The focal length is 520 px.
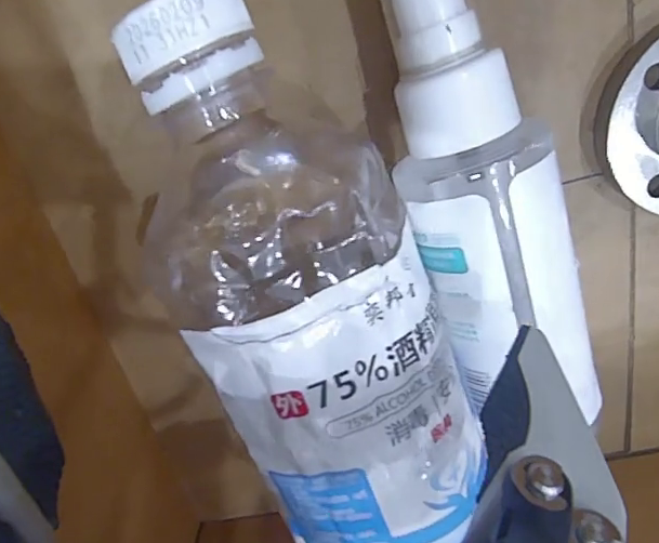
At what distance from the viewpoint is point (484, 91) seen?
0.151 metres

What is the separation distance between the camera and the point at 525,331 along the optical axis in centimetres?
11.9

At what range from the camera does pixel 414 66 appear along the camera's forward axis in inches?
6.09

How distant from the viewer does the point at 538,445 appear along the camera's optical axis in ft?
0.300

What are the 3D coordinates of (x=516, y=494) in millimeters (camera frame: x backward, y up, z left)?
(-80, -34, -28)

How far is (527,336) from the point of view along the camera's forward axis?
117 millimetres

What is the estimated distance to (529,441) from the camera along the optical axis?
92 millimetres

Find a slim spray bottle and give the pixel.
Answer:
(499,208)

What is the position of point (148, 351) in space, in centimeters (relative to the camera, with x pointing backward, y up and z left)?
(-22.2, -3.5, 8.0)

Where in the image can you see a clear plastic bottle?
[276, 242]

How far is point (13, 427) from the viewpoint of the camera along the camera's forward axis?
3.50 inches

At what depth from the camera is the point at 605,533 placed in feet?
0.259
